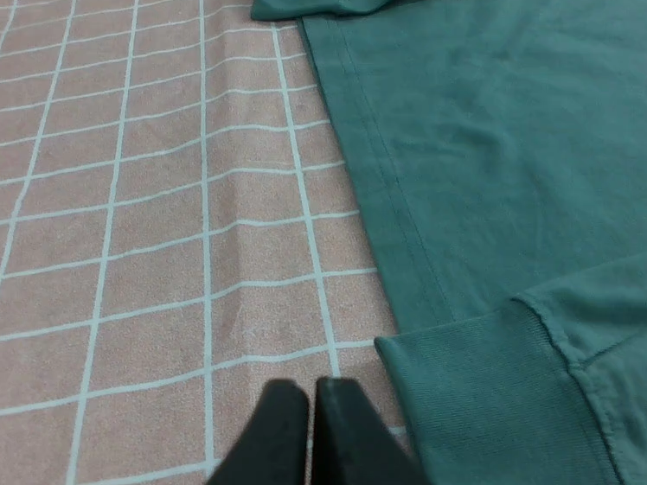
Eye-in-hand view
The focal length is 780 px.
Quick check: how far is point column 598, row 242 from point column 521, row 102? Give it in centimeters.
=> Approximately 10.6 centimeters.
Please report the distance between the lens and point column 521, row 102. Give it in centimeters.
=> Estimated at 39.7 centimeters.
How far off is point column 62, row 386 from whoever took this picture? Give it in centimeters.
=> About 29.8 centimeters from the camera.
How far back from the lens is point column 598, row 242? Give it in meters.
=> 0.318 meters.
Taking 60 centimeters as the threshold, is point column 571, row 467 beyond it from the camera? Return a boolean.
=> False
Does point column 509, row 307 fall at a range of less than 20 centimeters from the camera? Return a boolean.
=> False
